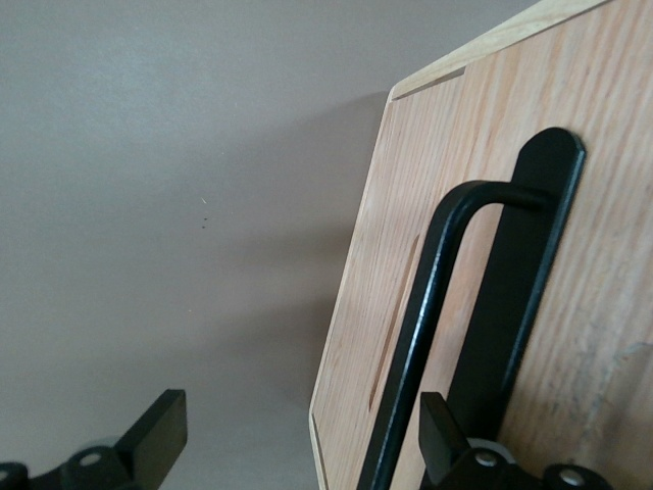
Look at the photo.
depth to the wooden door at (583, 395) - 10.1 centimeters.
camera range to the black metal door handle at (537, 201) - 12.0 centimeters.
